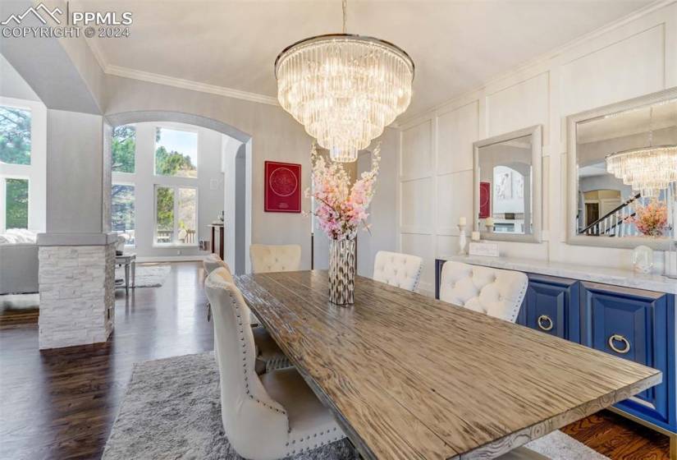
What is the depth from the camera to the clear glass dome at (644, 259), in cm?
217.6
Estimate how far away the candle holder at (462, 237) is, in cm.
352.3
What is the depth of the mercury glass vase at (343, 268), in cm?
174.1
